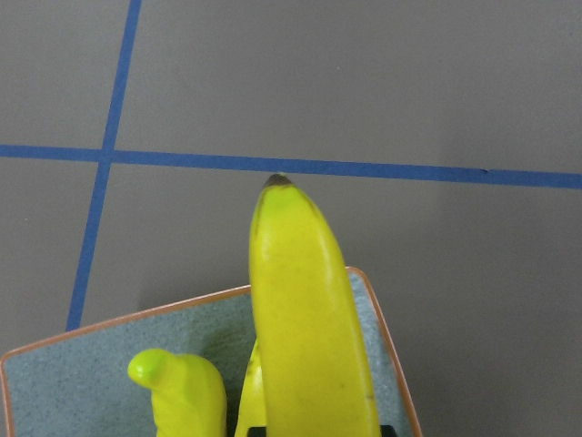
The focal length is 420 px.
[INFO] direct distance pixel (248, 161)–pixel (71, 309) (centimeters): 17
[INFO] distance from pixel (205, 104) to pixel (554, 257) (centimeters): 26
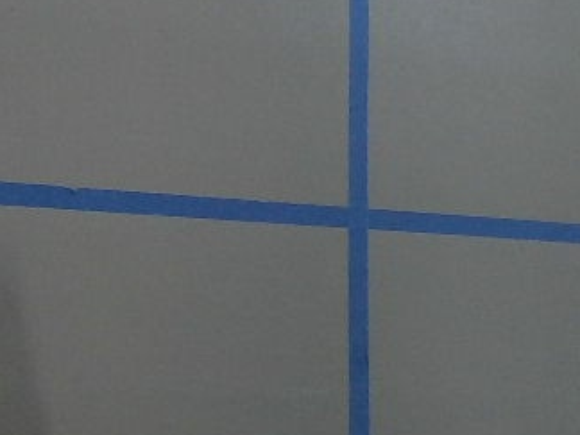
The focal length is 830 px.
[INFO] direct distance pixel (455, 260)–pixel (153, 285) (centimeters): 15
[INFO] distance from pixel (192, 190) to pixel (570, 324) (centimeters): 20
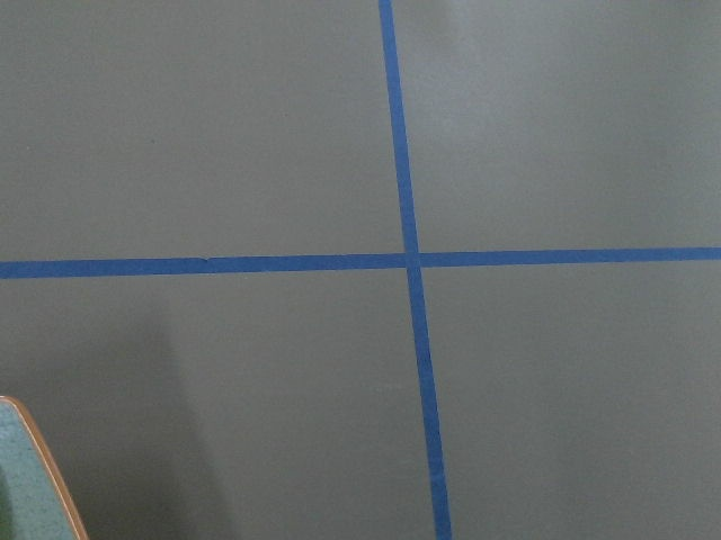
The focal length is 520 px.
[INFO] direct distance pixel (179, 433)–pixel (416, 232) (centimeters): 19
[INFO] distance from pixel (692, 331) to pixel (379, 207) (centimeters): 25
